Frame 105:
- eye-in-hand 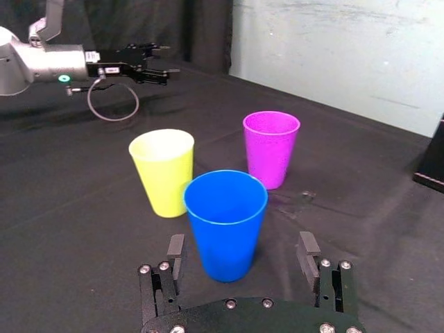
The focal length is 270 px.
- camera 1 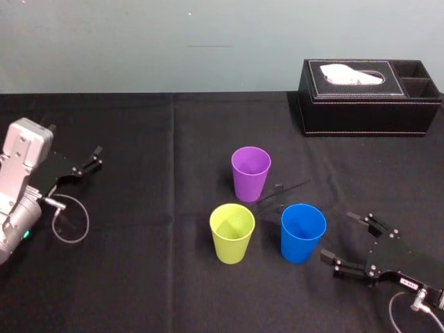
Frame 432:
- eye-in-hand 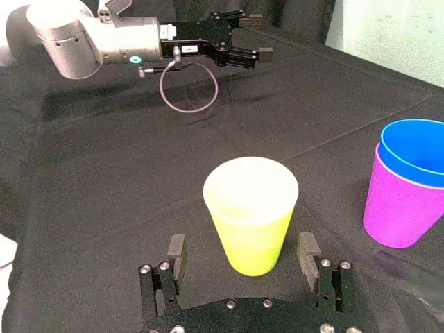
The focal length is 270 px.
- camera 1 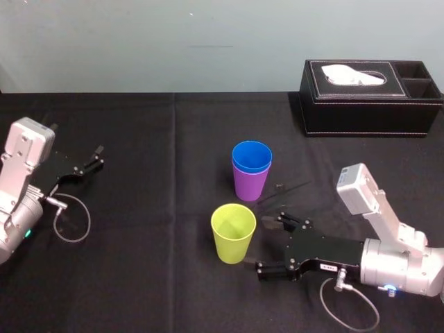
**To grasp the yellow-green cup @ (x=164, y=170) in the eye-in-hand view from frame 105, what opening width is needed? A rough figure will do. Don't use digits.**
Two inches

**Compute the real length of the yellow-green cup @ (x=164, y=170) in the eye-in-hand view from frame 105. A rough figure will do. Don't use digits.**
Four inches

